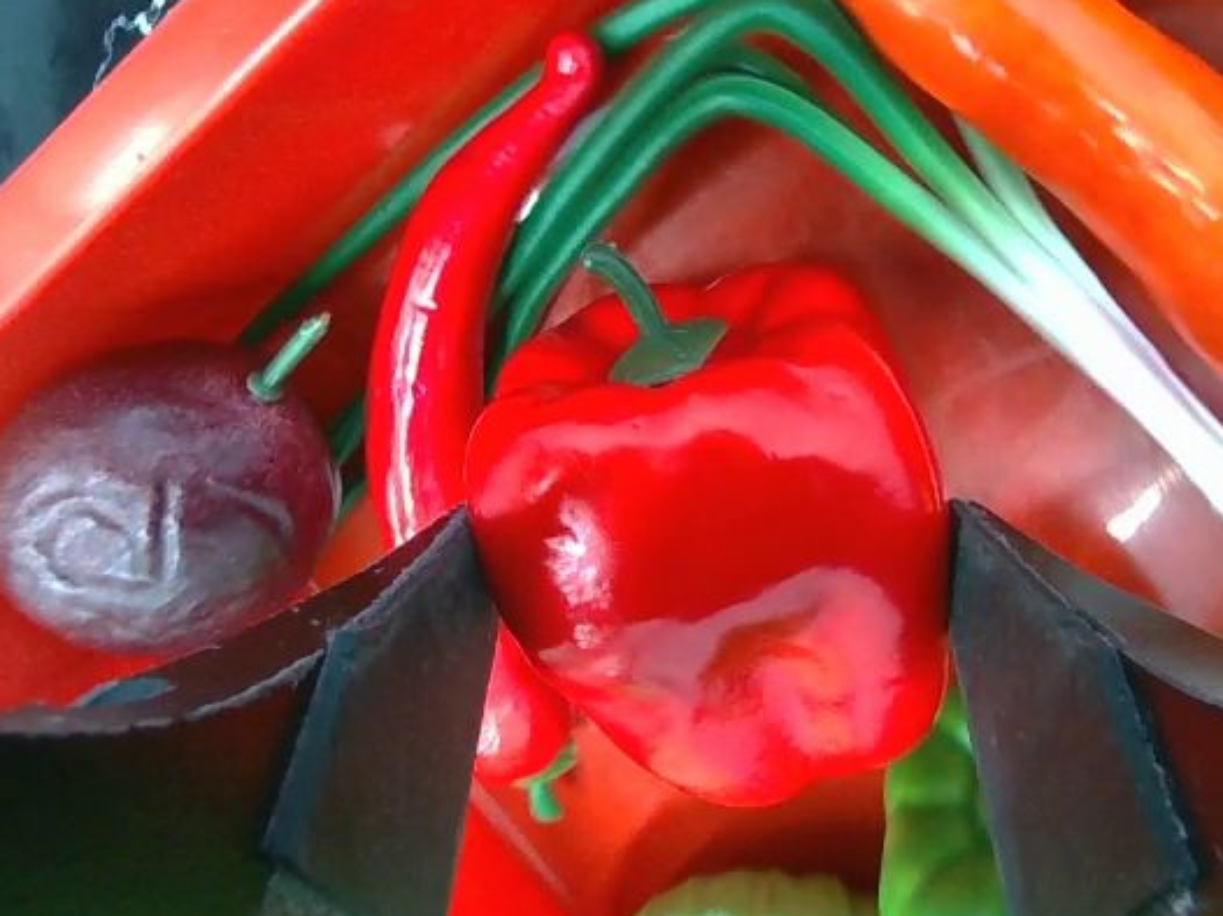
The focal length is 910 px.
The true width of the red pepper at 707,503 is 0.067 m.
